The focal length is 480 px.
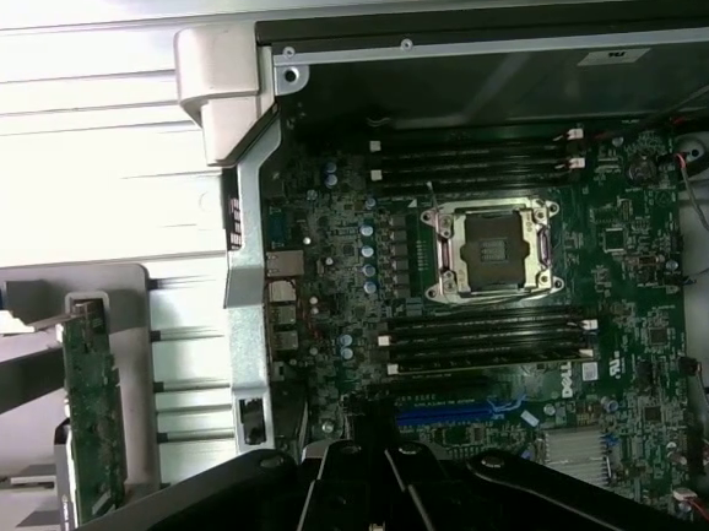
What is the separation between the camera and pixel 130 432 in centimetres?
36.0

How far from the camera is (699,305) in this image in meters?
0.37

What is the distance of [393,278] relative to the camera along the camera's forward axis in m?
0.35

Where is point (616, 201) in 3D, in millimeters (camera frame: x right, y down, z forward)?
(193, -47, 360)

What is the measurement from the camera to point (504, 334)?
0.35m

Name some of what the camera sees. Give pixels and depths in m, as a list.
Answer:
- processor socket (491,250): 0.353 m

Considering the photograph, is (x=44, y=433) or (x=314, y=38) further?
(x=44, y=433)

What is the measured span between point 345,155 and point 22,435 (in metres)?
0.32

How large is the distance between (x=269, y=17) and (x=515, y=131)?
0.20 m

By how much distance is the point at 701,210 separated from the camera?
34.3 centimetres

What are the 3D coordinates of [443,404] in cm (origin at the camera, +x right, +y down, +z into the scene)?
(6.5, 10.2, 35.3)

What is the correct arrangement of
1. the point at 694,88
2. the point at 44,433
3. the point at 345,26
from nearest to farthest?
the point at 345,26
the point at 694,88
the point at 44,433

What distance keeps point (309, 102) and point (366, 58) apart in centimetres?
7.6

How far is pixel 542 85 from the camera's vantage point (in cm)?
28.5

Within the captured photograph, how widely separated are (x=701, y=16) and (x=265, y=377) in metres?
0.24

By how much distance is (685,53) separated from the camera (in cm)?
24.9

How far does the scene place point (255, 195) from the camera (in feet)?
0.71

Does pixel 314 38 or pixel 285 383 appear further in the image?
pixel 285 383
